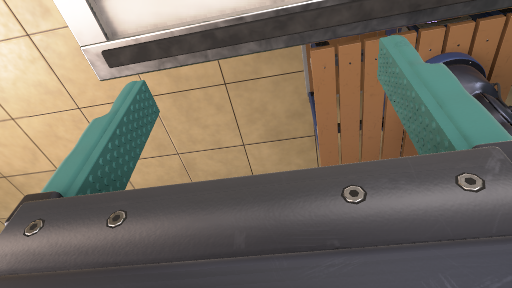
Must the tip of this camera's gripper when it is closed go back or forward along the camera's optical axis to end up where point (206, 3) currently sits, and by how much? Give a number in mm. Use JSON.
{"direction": "forward", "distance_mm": 625}

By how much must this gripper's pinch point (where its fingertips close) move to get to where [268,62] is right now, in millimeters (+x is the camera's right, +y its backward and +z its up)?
(70, -1619, 437)

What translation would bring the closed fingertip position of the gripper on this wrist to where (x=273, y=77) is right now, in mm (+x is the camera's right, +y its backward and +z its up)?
(103, -1681, 364)

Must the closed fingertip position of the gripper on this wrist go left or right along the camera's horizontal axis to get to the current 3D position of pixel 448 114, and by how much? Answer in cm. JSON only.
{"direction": "right", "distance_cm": 5.4}

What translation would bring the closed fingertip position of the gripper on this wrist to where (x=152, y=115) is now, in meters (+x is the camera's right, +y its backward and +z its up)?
(-0.053, -0.005, -0.018)

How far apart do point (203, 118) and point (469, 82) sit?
1560 mm

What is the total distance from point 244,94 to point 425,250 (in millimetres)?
1896

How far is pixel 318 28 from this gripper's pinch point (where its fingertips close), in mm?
676

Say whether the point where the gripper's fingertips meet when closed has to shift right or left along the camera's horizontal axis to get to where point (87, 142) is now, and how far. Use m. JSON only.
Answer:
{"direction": "left", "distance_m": 0.066}

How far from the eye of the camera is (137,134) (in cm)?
13.7

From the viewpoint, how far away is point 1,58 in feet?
5.911

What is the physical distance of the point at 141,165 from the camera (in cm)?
235.9

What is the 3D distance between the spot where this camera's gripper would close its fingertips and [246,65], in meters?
1.690

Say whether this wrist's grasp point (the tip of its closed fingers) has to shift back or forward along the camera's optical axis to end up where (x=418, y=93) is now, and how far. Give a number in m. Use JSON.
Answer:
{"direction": "back", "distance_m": 0.049}

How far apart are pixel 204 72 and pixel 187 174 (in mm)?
916

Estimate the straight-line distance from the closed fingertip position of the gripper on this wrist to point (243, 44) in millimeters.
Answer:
695

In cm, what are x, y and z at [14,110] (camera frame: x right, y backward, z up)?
(-160.9, -204.9, 22.3)

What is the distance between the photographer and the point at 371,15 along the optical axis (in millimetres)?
733

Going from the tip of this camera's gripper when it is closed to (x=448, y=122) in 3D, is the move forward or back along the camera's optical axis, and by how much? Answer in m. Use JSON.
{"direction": "back", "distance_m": 0.062}

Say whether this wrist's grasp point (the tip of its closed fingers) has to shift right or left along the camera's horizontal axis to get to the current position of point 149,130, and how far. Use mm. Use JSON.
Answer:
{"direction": "left", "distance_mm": 53}
